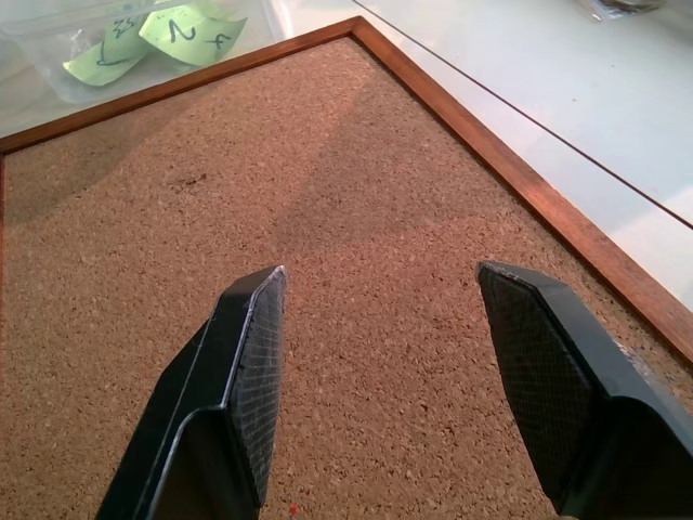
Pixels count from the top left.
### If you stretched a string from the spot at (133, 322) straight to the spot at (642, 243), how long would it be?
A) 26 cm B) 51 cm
A

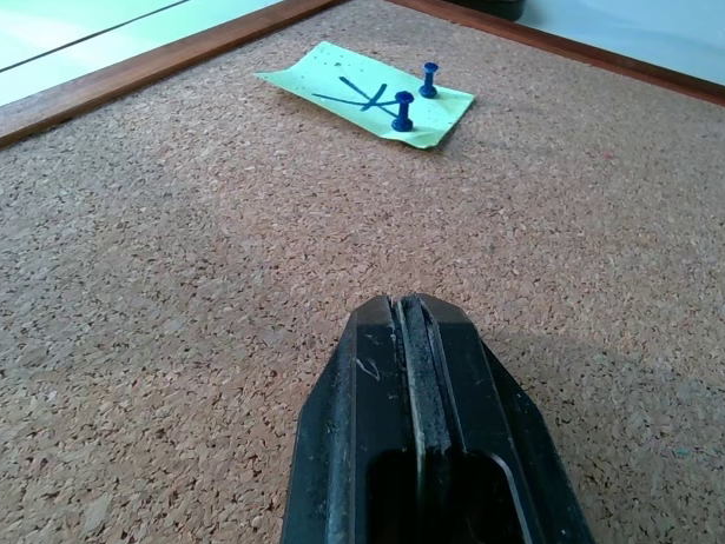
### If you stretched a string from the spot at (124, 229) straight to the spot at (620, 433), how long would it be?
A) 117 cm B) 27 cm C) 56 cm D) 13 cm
D

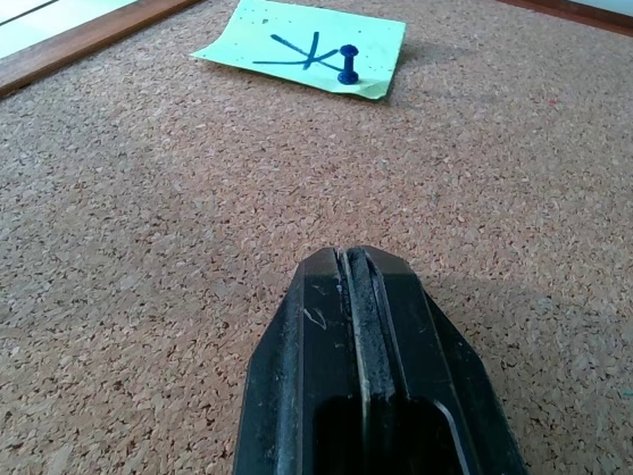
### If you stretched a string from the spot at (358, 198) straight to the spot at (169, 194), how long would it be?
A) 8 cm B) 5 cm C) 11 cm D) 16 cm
B

